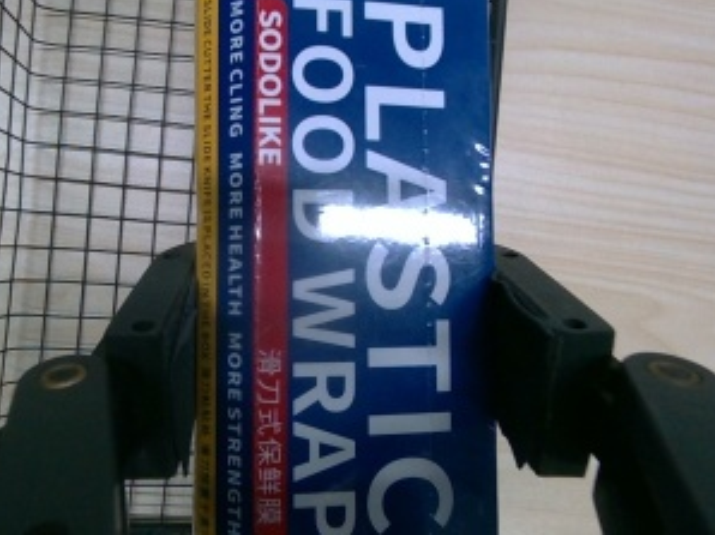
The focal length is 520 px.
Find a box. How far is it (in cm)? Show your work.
Pixel: (346, 243)
Edges: (200, 247), (490, 247)
Size in pixels = 490 − 200 = 290 px
Real size ≈ 4.9 cm
Depth = focal length × real size / size in pixels = 520 × 4.9 / 290 = 8.8 cm
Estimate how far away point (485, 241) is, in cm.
8.9
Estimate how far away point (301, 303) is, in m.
0.084
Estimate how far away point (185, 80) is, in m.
0.205
